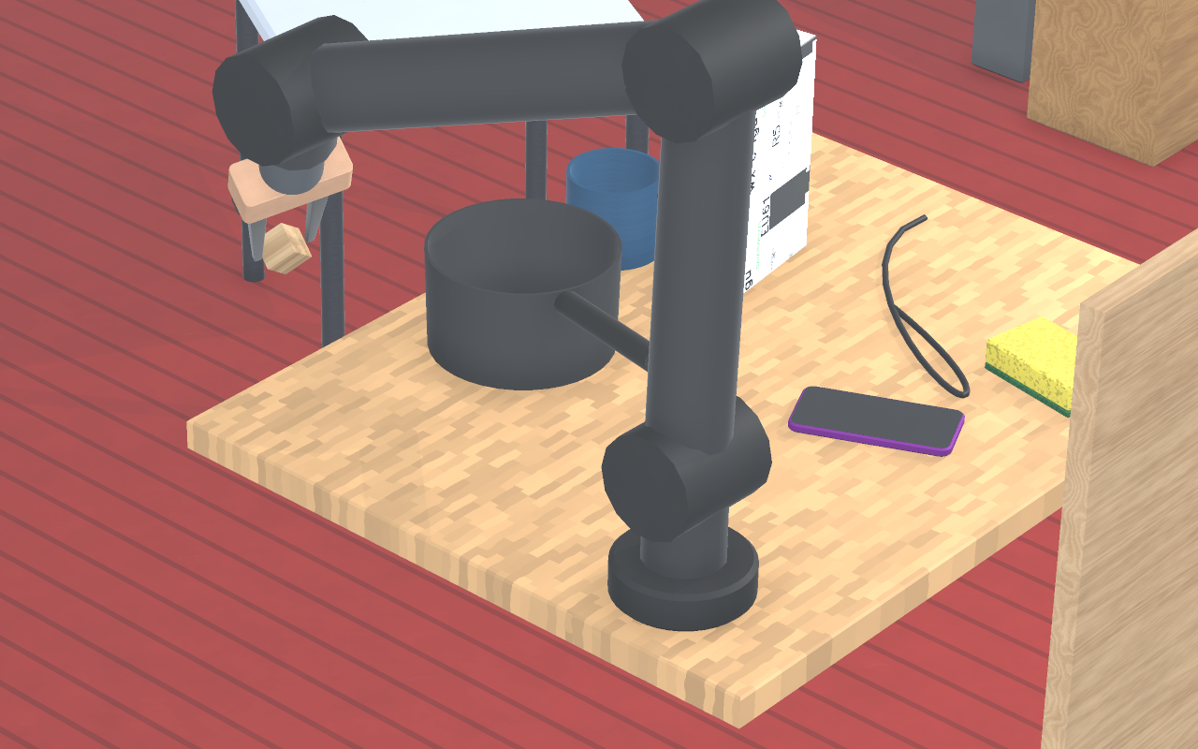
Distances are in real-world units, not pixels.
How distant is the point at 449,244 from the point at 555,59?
58.0cm

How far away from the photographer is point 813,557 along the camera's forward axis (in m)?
3.402

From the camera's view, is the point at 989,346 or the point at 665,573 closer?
the point at 665,573

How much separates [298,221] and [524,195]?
12.11 inches

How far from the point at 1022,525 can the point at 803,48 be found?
19.73 inches

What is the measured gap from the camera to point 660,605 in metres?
3.295

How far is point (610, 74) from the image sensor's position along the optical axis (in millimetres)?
3111

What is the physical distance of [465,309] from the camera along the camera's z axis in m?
3.589

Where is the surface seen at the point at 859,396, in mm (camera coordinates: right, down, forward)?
(221, 19, 3601)

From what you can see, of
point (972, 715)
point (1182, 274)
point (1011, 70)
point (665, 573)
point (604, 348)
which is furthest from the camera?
point (1011, 70)

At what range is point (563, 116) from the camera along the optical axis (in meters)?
3.159

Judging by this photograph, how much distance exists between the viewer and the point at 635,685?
4681 millimetres

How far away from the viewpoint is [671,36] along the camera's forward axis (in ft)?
10.021

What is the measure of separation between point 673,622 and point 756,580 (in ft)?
0.263

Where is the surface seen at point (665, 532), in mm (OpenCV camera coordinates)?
(52, 121, 3266)

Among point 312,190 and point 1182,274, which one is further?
point 312,190

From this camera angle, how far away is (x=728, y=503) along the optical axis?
3283 millimetres
